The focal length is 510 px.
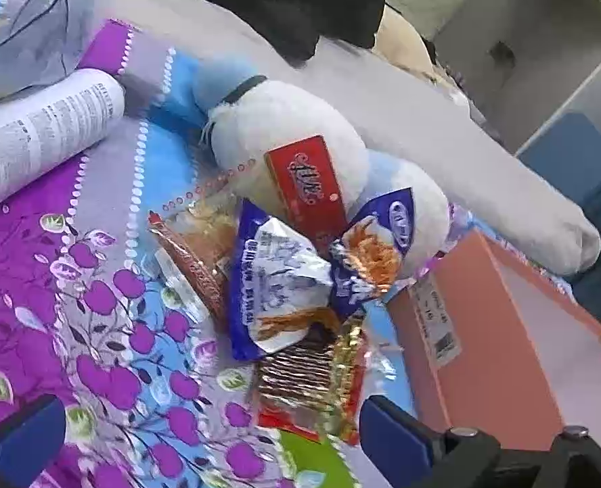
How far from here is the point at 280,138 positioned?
38.6 cm

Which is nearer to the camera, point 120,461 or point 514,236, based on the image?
point 120,461

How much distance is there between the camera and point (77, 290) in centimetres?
27.1

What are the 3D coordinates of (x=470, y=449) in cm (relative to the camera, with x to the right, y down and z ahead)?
(3.5, 4.0, 9.1)

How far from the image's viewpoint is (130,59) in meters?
0.399

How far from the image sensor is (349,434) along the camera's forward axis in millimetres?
329

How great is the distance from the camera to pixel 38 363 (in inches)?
8.09

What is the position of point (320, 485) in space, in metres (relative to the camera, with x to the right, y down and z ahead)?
(0.016, 0.144, 0.281)

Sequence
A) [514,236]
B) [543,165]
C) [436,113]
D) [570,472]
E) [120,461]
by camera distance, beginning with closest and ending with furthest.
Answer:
[570,472]
[120,461]
[514,236]
[436,113]
[543,165]

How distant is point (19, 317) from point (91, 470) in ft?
0.281

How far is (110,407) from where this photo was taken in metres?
0.236

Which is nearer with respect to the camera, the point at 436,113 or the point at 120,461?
the point at 120,461

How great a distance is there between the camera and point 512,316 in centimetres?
36.4

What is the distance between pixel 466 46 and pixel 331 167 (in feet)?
6.808

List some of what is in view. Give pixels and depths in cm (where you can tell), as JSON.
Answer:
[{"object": "gold-and-red packet", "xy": [315, 380], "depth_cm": 33.7}, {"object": "clear-wrapped brown snack", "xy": [191, 259]}, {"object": "pink box", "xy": [547, 347]}, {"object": "red packet", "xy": [307, 184], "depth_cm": 39.1}, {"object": "blue-and-white packet", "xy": [274, 284], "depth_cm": 33.2}, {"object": "white plush toy", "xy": [283, 129], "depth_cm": 39.0}]

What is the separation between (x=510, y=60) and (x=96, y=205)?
231.8 cm

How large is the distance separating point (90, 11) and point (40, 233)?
0.498ft

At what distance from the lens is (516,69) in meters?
2.148
